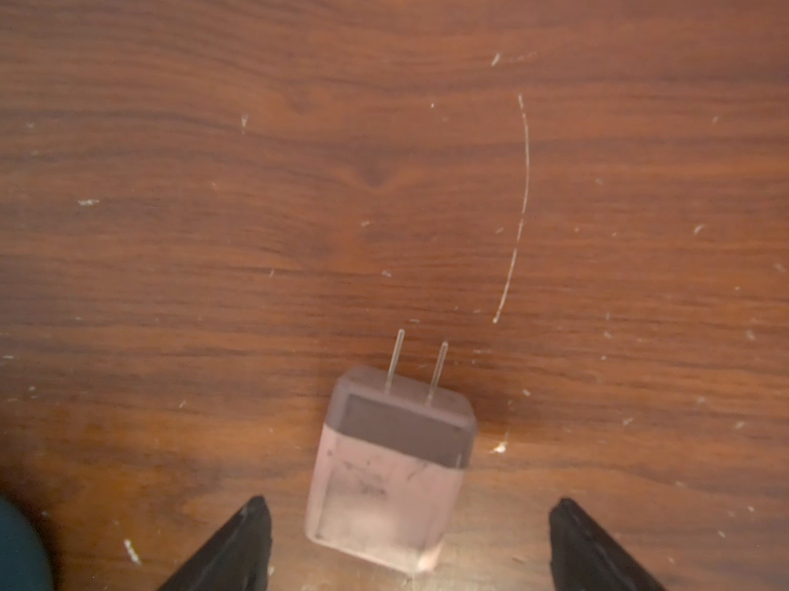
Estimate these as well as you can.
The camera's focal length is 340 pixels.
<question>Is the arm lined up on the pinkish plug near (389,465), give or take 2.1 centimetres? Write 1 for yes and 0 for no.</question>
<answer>1</answer>
